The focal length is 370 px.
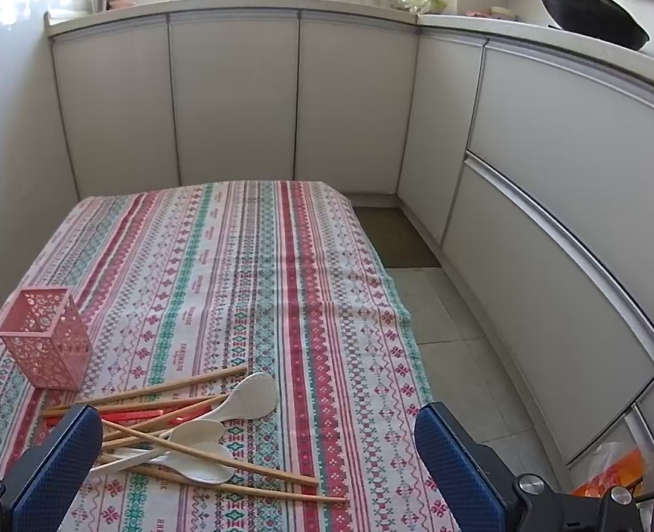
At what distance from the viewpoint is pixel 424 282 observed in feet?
3.718

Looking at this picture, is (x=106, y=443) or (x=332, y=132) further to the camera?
(x=332, y=132)

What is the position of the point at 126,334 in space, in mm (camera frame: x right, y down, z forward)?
(-252, 85, 414)

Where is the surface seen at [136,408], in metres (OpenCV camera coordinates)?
(-0.199, 0.150, 0.334)

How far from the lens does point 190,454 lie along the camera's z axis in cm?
29.4

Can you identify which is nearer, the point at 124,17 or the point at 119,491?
the point at 119,491

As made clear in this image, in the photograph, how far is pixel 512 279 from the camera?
0.804 m

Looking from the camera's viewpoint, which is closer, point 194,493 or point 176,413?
point 194,493

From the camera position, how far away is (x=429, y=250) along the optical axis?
4.230 feet

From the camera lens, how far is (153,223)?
64.2 centimetres

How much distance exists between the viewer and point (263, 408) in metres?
0.361

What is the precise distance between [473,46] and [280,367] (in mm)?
932

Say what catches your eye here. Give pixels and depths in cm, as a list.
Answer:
- striped tablecloth [213, 278]: 53.4 cm

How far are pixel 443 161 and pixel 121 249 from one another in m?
0.919

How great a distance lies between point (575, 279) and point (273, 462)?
62.8 cm

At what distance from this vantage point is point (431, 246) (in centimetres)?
125.4

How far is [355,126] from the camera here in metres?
1.240

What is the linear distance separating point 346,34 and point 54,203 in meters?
1.097
